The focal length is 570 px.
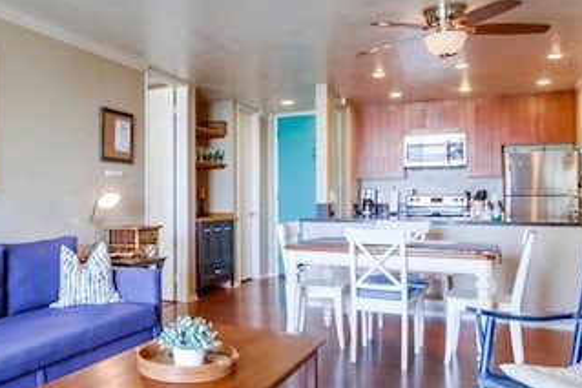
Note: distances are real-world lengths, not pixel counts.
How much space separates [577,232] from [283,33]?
2.84m

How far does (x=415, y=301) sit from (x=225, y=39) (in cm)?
228

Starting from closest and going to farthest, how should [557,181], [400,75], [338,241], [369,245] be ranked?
[369,245] → [338,241] → [400,75] → [557,181]

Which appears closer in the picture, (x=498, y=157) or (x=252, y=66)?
(x=252, y=66)

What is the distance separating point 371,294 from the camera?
387 cm

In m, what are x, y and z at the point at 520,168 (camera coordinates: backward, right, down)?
(-6.91, 2.54, -0.30)

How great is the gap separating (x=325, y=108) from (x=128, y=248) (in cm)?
255

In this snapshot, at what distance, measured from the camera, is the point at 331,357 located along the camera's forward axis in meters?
3.85

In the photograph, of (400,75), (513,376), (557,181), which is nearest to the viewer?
(513,376)

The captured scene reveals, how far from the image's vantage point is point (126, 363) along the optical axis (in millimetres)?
2291

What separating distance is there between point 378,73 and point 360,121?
85.2 inches

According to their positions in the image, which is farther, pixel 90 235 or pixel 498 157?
pixel 498 157

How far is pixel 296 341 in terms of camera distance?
269 centimetres

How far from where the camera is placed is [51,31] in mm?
3809

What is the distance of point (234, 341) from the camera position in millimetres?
2644

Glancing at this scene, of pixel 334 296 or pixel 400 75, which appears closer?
pixel 334 296

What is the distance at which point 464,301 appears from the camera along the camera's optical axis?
3806 millimetres

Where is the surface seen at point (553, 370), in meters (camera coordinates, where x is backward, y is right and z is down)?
(-2.41, 1.00, 0.68)

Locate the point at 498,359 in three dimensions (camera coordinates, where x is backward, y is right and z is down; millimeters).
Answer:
(-3921, 1300, 1056)

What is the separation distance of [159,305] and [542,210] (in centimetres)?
490

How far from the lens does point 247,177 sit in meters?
7.28

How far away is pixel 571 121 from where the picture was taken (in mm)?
6955

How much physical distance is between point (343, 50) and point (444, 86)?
2124 mm
